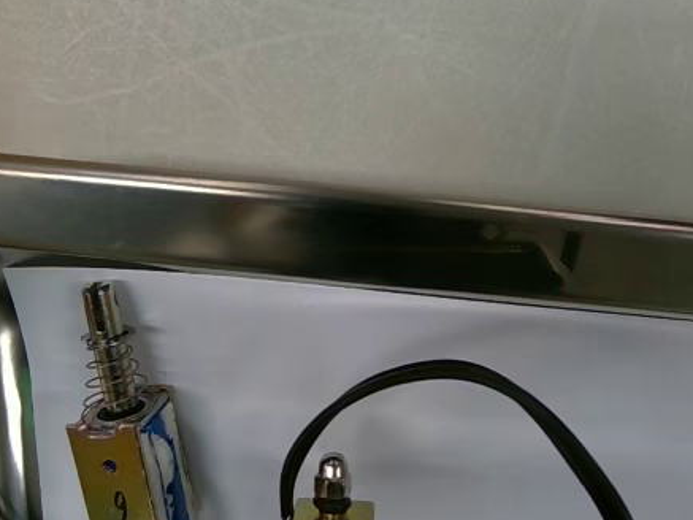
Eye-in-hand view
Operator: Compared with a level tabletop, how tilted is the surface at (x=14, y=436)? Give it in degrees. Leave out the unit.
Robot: 36
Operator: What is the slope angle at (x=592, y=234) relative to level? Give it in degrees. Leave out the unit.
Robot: 1
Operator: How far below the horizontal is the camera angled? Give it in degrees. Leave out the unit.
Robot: 73
